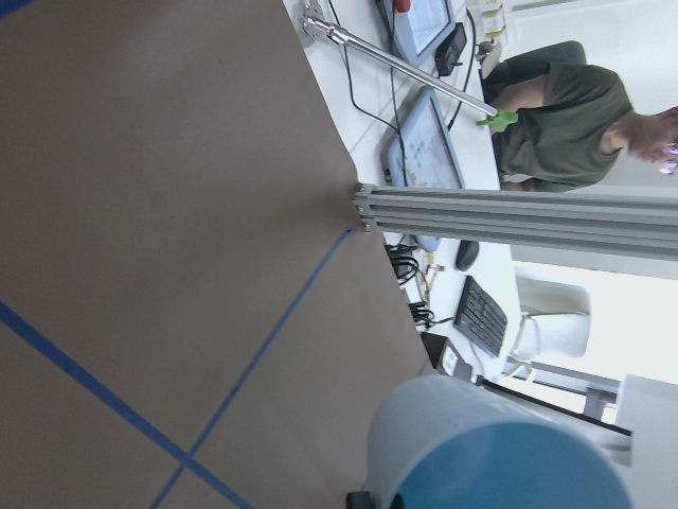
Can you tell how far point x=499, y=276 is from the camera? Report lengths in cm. 158.3 cm
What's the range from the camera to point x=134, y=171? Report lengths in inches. 16.3 in
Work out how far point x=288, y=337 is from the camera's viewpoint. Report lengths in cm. 60.5 cm
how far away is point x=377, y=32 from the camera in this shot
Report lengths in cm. 85.6 cm
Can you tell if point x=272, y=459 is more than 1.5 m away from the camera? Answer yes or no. No
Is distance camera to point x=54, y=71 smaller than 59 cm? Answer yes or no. Yes
